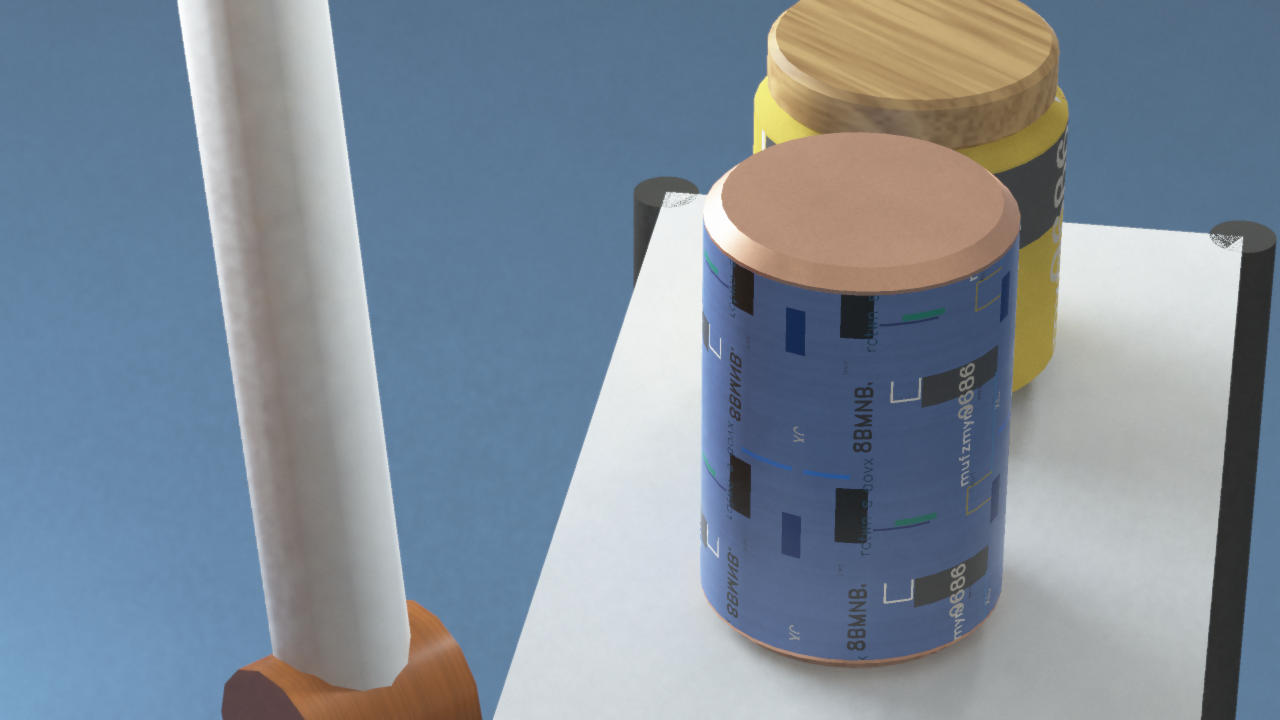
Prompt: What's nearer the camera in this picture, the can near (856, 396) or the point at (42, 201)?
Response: the can near (856, 396)

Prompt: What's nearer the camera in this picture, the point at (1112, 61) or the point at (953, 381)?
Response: the point at (953, 381)

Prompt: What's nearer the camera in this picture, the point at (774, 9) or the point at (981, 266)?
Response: the point at (981, 266)

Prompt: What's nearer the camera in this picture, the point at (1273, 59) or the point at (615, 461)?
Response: the point at (615, 461)

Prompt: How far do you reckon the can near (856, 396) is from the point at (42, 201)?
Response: 4.0 ft

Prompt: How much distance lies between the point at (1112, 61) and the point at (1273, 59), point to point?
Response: 0.3 ft

